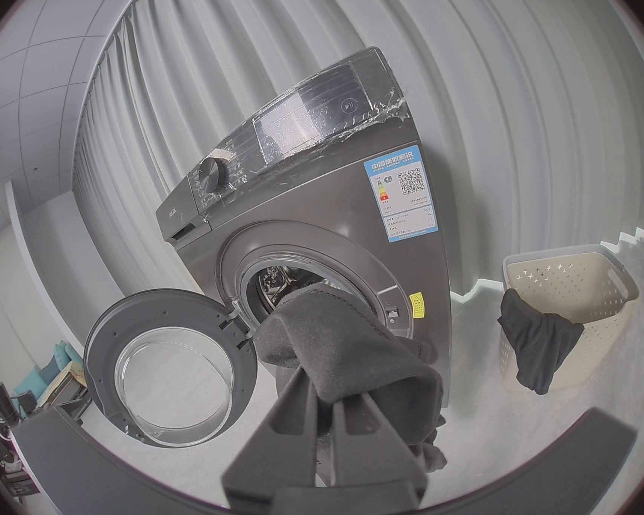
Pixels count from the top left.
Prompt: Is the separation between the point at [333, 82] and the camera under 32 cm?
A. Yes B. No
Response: A

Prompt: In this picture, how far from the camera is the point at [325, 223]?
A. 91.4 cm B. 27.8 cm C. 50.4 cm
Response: B

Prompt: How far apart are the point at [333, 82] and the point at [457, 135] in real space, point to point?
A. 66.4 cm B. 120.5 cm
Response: A

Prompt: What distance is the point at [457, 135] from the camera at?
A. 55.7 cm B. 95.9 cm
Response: A

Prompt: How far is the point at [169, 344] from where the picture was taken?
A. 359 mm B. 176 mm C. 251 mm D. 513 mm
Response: A

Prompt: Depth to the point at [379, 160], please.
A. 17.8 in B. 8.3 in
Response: B

